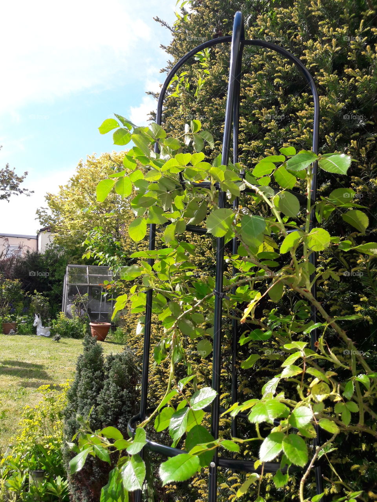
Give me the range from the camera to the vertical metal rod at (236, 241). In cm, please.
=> Maybe 174.4 centimetres.
